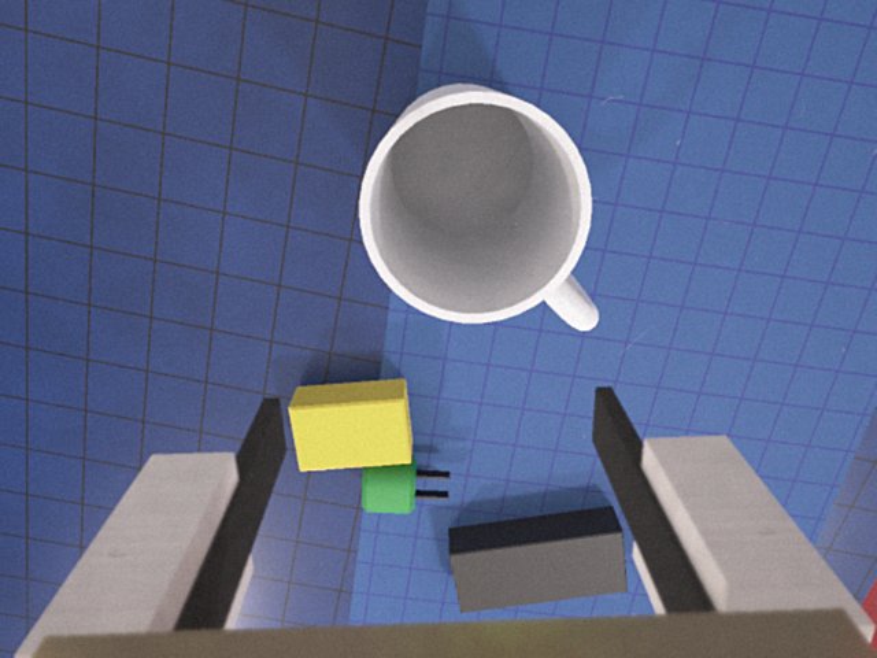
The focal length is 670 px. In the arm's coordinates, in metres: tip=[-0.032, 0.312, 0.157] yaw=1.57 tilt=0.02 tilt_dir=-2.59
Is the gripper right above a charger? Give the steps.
Charger: at (398, 487)
Where the gripper would land: (436, 228)
Gap right in the image ≈ -0.024 m
Gap up in the image ≈ -0.129 m
Image right, in the arm's axes = (cos(yaw), sin(yaw)) = (cos(1.57), sin(1.57)) = (0.001, 1.000)
Image up, in the arm's axes = (-sin(yaw), cos(yaw)) = (-1.000, 0.001)
Move = gap right · image right + gap up · image up = -0.024 · (0.001, 1.000) + (-0.129) · (-1.000, 0.001) = (0.129, -0.024) m
Target = tip + move = (-0.032, 0.312) + (0.129, -0.024) = (0.097, 0.288) m
Distance to move = √(0.129² + (-0.024)²) = 0.131 m
Lined up (within 0.02 m)? 0.131 ≥ 0.02, so no
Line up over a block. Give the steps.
Block: at (351, 424)
Where the gripper would land: (436, 228)
Gap right in the image ≈ -0.045 m
Gap up in the image ≈ -0.092 m
Image right, in the arm's axes = (cos(yaw), sin(yaw)) = (cos(1.57), sin(1.57)) = (0.001, 1.000)
Image up, in the arm's axes = (-sin(yaw), cos(yaw)) = (-1.000, 0.001)
Move = gap right · image right + gap up · image up = -0.045 · (0.001, 1.000) + (-0.092) · (-1.000, 0.001) = (0.092, -0.045) m
Target = tip + move = (-0.032, 0.312) + (0.092, -0.045) = (0.060, 0.267) m
Distance to move = √(0.092² + (-0.045)²) = 0.102 m
Lined up before the move (within 0.02 m)? 0.102 ≥ 0.02, so no
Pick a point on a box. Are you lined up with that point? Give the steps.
Box: at (537, 559)
Where the gripper would land: (436, 228)
Gap right in the image ≈ 0.050 m
Gap up in the image ≈ -0.180 m
Image right, in the arm's axes = (cos(yaw), sin(yaw)) = (cos(1.57), sin(1.57)) = (0.001, 1.000)
Image up, in the arm's axes = (-sin(yaw), cos(yaw)) = (-1.000, 0.001)
Move = gap right · image right + gap up · image up = 0.050 · (0.001, 1.000) + (-0.180) · (-1.000, 0.001) = (0.180, 0.050) m
Target = tip + move = (-0.032, 0.312) + (0.180, 0.050) = (0.148, 0.362) m
Distance to move = √(0.180² + 0.050²) = 0.187 m
Lined up (within 0.02 m)? 0.187 ≥ 0.02, so no
